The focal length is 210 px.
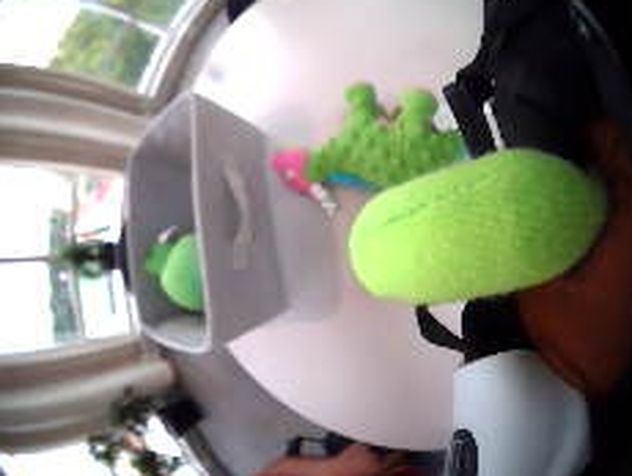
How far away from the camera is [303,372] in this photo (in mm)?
331

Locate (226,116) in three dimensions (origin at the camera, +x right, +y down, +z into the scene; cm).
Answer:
(-12.3, -17.9, 26.2)

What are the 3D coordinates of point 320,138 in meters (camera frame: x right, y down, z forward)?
(0.012, -0.144, 0.299)

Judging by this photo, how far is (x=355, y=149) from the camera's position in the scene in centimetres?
22.2

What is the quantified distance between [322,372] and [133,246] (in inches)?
14.82

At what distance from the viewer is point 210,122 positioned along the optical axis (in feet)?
0.756

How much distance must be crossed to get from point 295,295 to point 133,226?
30.2cm

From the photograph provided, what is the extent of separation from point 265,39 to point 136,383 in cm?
284.5

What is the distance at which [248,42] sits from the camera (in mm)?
347

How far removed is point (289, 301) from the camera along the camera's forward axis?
1.100 ft

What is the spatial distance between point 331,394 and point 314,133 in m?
0.408

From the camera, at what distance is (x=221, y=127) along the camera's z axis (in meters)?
0.250

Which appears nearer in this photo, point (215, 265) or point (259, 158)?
point (215, 265)

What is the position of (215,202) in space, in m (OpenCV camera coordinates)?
(-0.118, -0.042, 0.232)

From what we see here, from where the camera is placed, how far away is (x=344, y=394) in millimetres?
301

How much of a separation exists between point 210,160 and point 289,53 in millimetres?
275

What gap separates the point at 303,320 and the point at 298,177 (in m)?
0.214

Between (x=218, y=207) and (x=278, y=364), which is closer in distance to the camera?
(x=218, y=207)

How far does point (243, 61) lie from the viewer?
1.162ft

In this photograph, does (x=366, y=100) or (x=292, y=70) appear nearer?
(x=366, y=100)

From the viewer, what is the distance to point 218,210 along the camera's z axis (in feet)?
0.774
